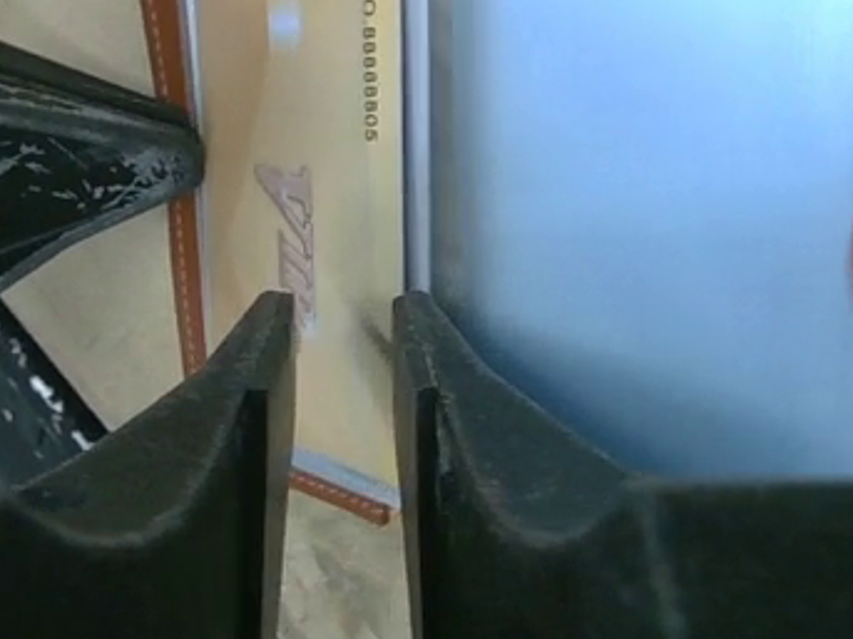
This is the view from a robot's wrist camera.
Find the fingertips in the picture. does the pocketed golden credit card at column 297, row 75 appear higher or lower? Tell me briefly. In the picture, the pocketed golden credit card at column 297, row 75 appears higher than the fingertips.
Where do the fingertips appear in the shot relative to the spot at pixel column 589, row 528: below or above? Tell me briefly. In the shot, the fingertips are above the spot at pixel column 589, row 528.
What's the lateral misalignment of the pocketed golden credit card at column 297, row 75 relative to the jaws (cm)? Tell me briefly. Something like 0.8 cm left.
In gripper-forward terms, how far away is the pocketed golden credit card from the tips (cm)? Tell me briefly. Roughly 4.0 cm ahead of the tips.
